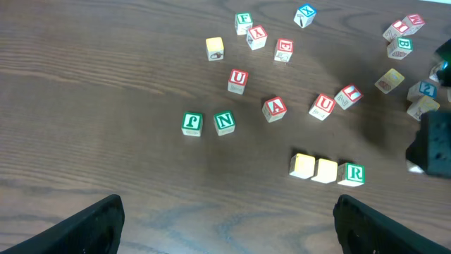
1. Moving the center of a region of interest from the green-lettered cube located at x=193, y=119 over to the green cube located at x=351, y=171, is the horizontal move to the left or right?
right
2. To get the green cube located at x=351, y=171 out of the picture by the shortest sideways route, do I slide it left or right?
right
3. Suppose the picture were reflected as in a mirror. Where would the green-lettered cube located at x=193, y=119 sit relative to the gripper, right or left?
right
